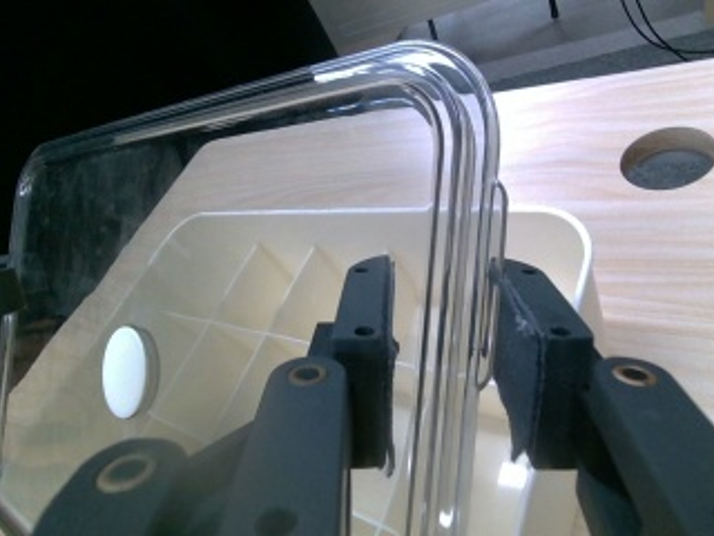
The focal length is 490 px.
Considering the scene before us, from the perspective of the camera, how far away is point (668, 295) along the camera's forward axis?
21.9 centimetres

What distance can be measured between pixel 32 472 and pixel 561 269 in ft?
0.97

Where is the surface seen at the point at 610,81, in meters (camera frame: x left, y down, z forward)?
(-0.175, -0.129, 0.319)

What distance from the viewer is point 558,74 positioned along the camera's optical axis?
1319mm

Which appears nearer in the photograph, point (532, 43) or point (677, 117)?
point (677, 117)

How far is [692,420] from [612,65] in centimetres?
145.0

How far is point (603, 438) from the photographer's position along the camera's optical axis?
0.205ft

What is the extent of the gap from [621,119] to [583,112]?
0.03 m

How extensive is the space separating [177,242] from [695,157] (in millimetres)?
287

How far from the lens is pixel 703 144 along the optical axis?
0.26 m

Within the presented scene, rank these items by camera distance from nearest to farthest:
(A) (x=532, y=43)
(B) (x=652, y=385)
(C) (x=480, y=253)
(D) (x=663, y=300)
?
(B) (x=652, y=385) → (C) (x=480, y=253) → (D) (x=663, y=300) → (A) (x=532, y=43)

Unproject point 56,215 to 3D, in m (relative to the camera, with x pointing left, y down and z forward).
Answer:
(0.168, -0.030, 0.287)

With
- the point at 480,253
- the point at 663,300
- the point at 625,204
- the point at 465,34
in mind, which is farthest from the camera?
the point at 465,34

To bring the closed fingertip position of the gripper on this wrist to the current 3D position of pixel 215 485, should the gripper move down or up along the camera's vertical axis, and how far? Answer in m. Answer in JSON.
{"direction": "down", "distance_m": 0.019}

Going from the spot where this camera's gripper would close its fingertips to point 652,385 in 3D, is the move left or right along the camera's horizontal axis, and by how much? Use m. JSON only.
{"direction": "right", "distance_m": 0.023}

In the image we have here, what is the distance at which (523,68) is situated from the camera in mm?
1425

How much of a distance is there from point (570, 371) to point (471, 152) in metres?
0.05

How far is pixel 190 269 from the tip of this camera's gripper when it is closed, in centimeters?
17.2

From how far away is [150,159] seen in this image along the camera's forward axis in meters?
0.23

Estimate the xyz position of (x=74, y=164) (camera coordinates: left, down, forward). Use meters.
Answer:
(0.149, -0.055, 0.270)

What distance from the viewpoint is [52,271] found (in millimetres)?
288

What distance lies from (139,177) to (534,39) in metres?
1.55

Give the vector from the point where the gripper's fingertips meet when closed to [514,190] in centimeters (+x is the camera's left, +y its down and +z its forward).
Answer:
(-8.4, -5.7, 19.8)

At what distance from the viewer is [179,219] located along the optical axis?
0.804 feet

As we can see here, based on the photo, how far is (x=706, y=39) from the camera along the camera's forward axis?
3.688ft

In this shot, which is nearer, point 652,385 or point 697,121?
point 652,385

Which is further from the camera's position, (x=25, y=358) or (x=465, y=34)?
(x=465, y=34)
